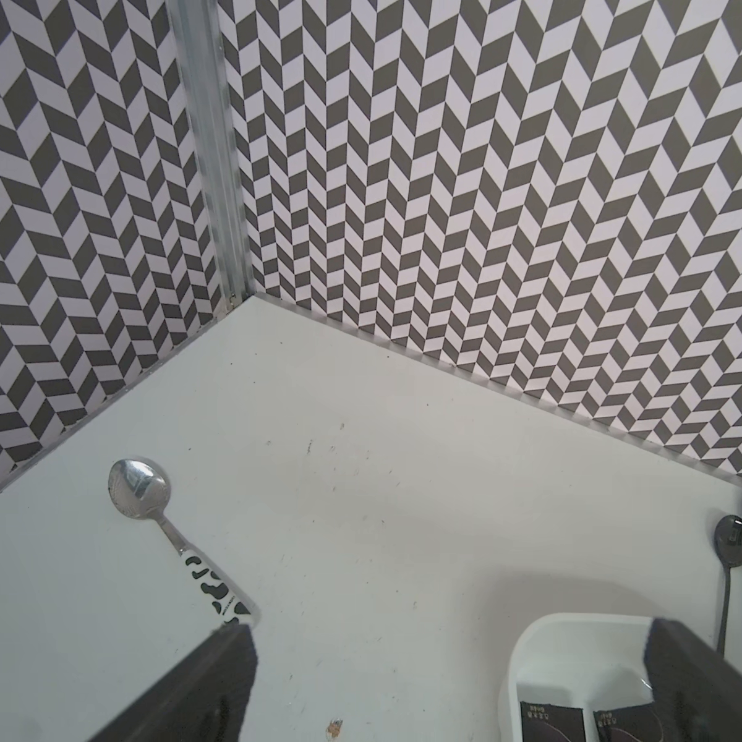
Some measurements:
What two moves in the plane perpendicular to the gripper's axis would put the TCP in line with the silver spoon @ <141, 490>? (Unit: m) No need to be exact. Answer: Move the gripper 0.24 m left and 0.14 m down.
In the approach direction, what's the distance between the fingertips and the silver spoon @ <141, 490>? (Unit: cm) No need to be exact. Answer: About 22 cm.
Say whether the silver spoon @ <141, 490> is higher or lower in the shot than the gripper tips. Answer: In the shot, the silver spoon @ <141, 490> appears higher than the gripper tips.
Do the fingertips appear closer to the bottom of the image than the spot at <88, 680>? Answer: No.
